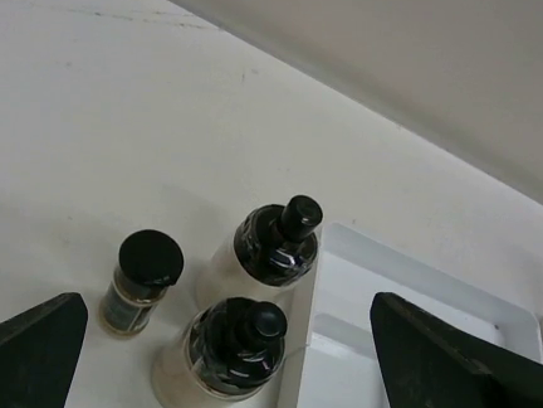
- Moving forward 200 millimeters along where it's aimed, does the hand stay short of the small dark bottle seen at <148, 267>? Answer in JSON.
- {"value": false}
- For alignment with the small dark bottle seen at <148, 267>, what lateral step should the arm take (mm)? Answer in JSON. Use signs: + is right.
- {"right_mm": -52}
